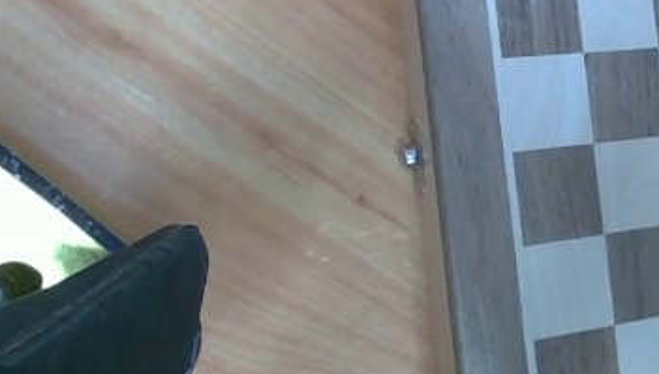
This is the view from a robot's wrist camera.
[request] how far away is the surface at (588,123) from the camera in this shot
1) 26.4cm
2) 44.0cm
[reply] 1
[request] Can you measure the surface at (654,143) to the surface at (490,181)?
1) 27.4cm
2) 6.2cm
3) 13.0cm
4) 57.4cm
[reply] 2
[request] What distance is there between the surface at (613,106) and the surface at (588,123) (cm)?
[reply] 1.1cm
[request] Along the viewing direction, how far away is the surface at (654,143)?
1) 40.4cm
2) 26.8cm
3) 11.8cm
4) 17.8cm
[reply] 2
